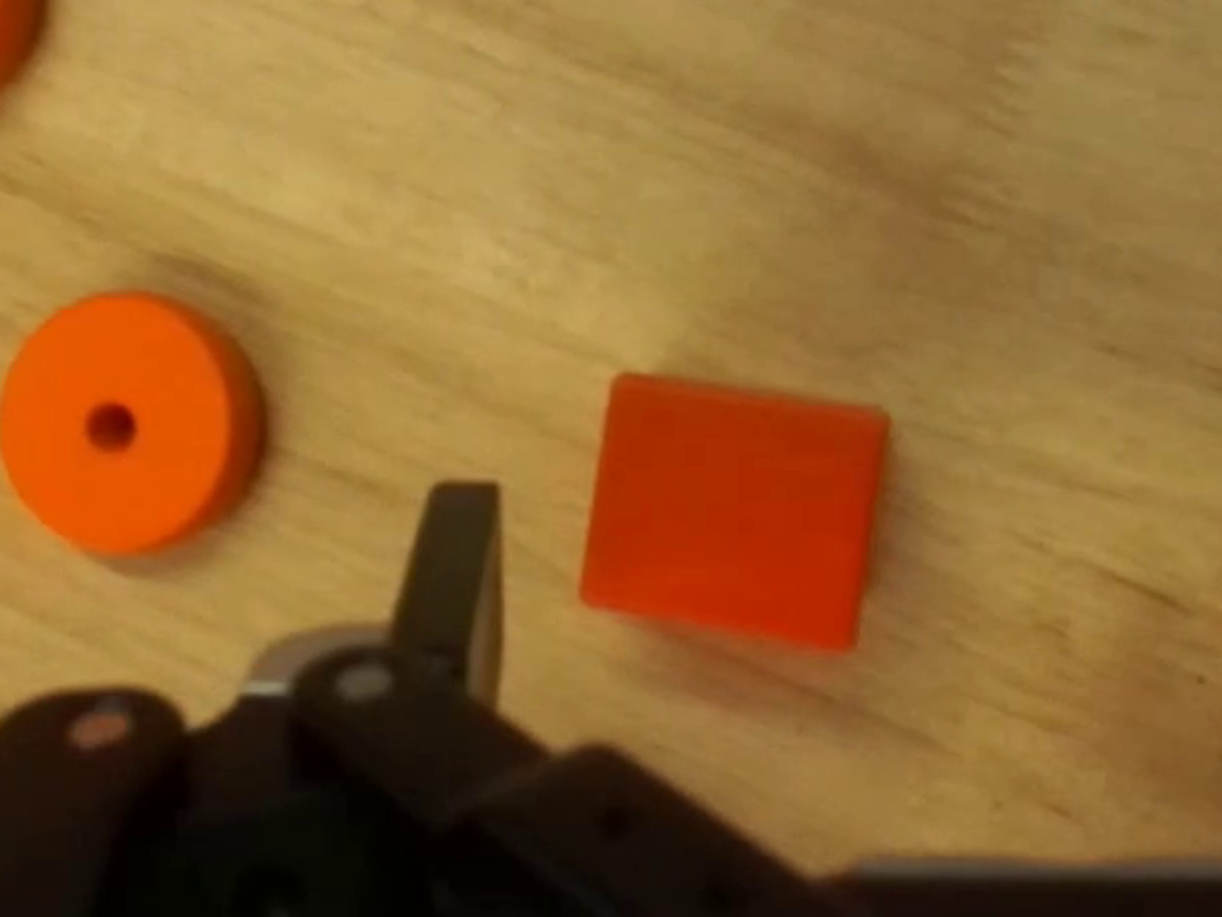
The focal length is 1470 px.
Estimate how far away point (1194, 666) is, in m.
0.194
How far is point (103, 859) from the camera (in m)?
0.094
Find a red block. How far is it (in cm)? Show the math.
Location: (738, 471)
Edges: (596, 490), (870, 532)
Size in the image = √((870 - 596)² + (532 - 490)²) = 277 px
True size ≈ 3.2 cm
Distance = focal length × true size / size in the image = 1470 × 3.2 / 277 = 17.0 cm
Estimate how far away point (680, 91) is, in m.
0.205
